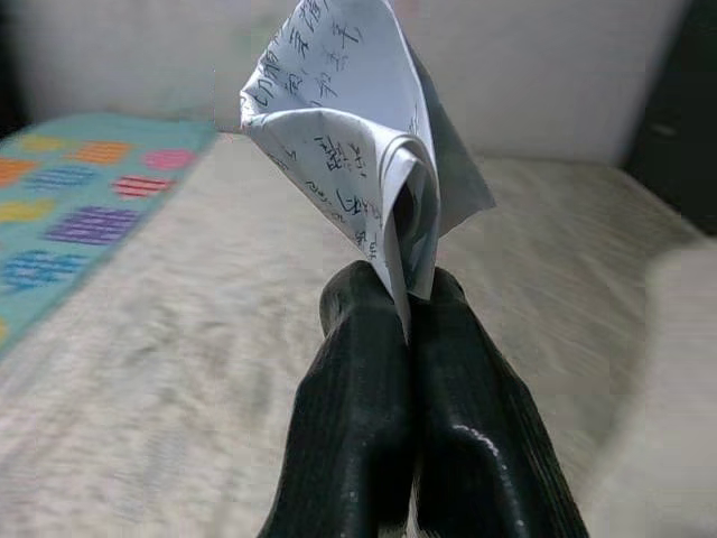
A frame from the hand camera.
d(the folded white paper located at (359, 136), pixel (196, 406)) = 522 mm
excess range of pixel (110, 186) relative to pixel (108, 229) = 135 mm
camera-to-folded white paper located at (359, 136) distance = 83 mm
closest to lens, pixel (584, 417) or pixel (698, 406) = pixel (698, 406)
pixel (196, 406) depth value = 530 mm
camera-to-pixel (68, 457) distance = 467 mm
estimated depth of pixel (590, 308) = 765 mm
